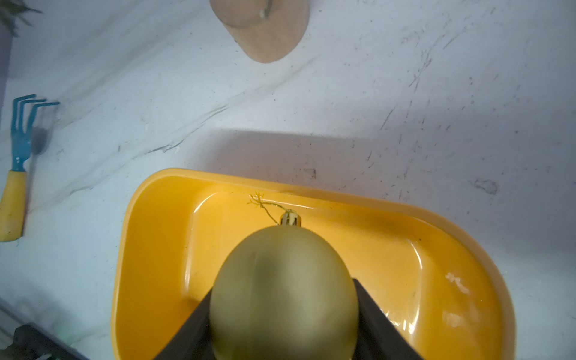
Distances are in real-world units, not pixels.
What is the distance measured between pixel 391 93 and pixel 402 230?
10.4 cm

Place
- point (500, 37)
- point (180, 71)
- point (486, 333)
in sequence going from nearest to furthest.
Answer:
point (486, 333)
point (500, 37)
point (180, 71)

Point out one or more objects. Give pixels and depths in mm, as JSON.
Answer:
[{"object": "matte gold bauble", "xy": [282, 289], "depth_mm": 69}]

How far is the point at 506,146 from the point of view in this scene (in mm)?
144

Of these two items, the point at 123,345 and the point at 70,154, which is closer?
the point at 123,345

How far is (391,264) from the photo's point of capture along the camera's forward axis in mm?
158

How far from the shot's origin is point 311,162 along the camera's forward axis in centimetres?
18.6

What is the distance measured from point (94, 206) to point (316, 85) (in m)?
0.318

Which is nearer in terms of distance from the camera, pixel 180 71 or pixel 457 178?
pixel 457 178

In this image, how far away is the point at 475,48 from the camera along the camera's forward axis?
152 millimetres

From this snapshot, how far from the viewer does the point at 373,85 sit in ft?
0.567

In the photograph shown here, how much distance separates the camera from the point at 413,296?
0.153 metres

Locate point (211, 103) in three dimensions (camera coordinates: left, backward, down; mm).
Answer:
(80, -222, -74)

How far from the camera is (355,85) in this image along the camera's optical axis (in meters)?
0.177

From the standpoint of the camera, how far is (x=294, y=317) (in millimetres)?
67

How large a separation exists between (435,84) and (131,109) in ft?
1.085

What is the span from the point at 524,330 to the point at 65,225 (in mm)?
499

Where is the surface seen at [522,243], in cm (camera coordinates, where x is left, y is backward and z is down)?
(-16.4, -13.9, 4.3)
